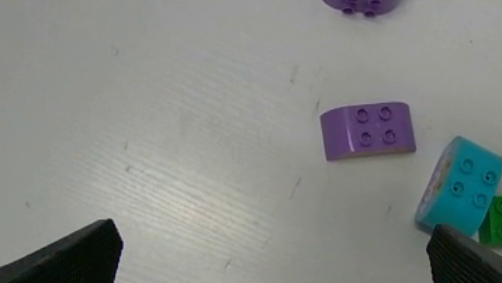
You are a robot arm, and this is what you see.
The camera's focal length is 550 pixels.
**To get the teal lego located at column 459, row 183 closer to the gripper, should someone slide it left or right in the camera image?**
left

**Tapping the teal lego located at column 459, row 183 on its left edge sends it which way, toward the centre or away from the centre of the image?**
away from the centre

